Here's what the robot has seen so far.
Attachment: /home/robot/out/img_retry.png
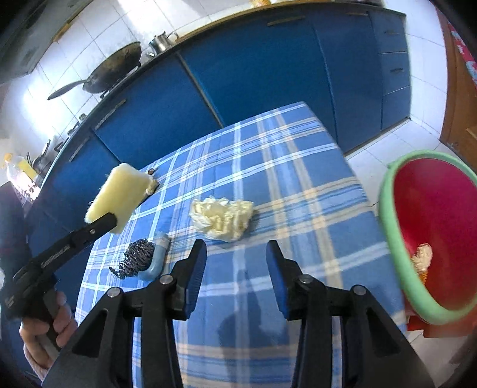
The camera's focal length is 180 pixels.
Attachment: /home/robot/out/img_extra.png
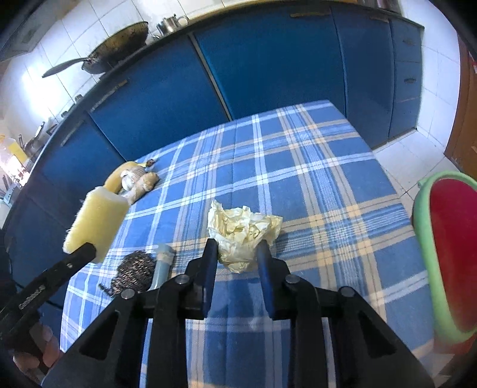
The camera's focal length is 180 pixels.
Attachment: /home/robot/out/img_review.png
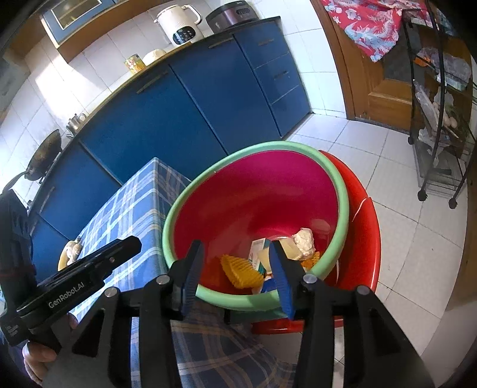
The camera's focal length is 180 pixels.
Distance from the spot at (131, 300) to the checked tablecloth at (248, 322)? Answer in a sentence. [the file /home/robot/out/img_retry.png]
The distance from the checked tablecloth at (248, 322) to the spot at (131, 300) is 4.4 inches.
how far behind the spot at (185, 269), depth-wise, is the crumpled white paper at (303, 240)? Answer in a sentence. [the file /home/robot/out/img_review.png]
From the viewpoint, the crumpled white paper at (303, 240) is farther than the spot at (185, 269) by approximately 10.3 inches.
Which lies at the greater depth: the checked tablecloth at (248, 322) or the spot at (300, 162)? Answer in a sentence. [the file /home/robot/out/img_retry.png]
Comparing the spot at (300, 162) and the checked tablecloth at (248, 322), the more distant object is the spot at (300, 162).
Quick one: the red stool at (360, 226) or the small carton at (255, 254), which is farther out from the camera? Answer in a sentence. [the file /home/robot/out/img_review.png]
Of the small carton at (255, 254) and the red stool at (360, 226), the more remote from the camera is the small carton.
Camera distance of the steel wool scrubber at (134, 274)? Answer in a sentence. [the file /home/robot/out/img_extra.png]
The z-distance from the camera to the steel wool scrubber at (134, 274) is 5.9 inches.
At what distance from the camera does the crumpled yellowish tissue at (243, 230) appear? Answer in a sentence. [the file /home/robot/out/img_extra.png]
The crumpled yellowish tissue at (243, 230) appears at a camera distance of 4.6 inches.
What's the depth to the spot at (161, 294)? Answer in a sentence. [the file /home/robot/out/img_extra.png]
Measured from the camera, the spot at (161, 294) is 2.5 inches away.
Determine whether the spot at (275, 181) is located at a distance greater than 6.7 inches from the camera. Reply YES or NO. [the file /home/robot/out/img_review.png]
YES
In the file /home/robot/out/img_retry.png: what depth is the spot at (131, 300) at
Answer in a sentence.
Along the camera's viewing axis, the spot at (131, 300) is 2.6 inches out.
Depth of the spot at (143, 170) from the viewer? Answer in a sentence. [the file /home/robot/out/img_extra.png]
The camera is separated from the spot at (143, 170) by 12.4 inches.
